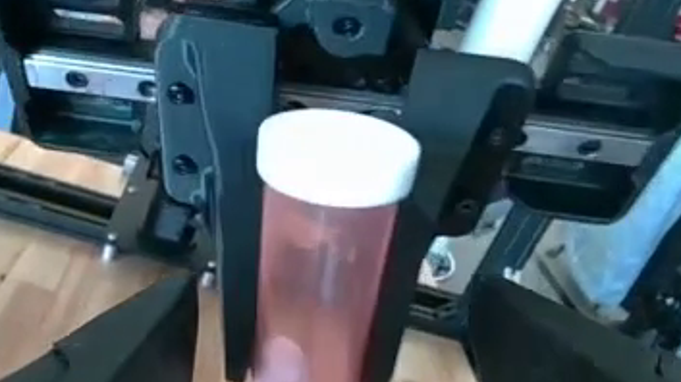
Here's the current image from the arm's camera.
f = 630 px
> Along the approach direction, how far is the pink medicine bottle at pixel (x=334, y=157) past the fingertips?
0.5 centimeters
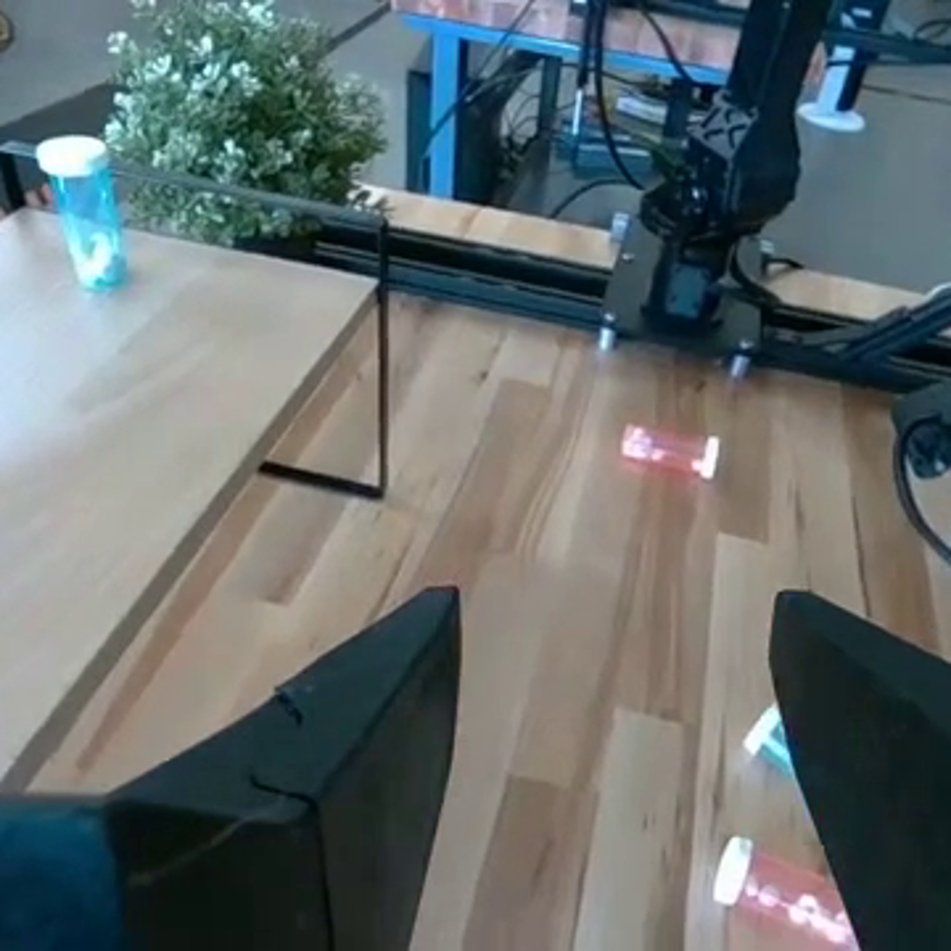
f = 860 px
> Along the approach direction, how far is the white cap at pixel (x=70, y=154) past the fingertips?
29.0 centimeters
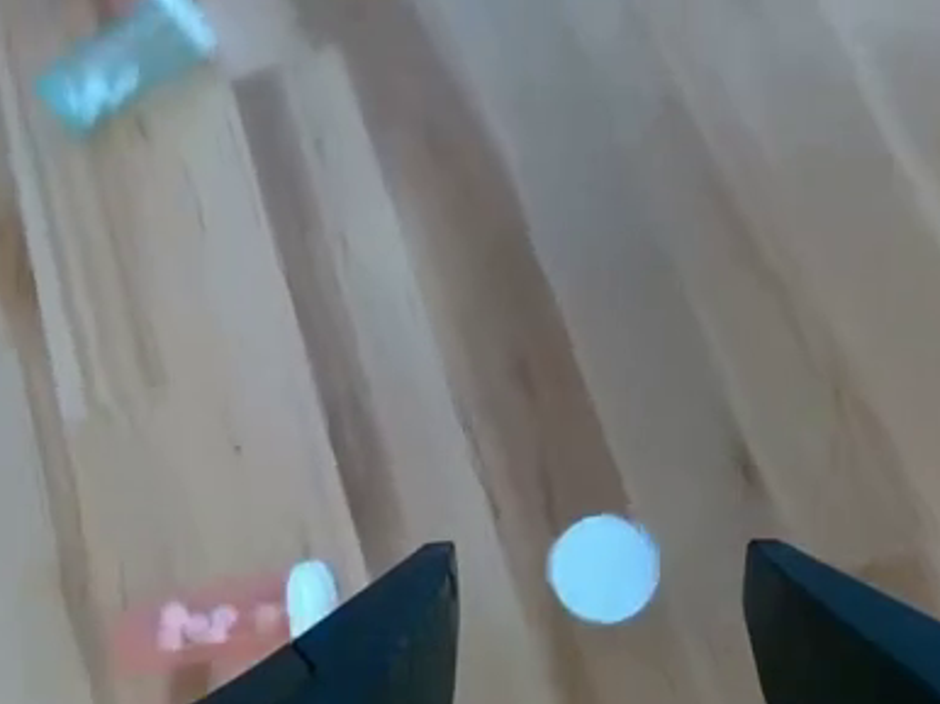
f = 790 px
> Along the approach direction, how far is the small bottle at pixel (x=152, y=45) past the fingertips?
23.3 centimeters
